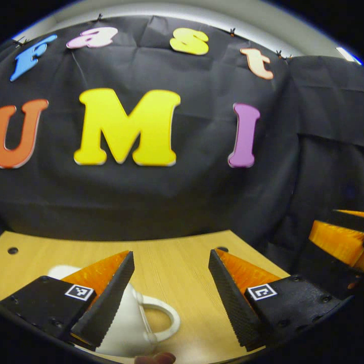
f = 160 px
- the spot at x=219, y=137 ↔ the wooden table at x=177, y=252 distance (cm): 51.2
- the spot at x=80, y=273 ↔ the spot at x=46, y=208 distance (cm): 52.6
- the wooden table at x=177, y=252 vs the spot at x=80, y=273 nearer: spot at x=80, y=273
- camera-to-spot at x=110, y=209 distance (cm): 50.1
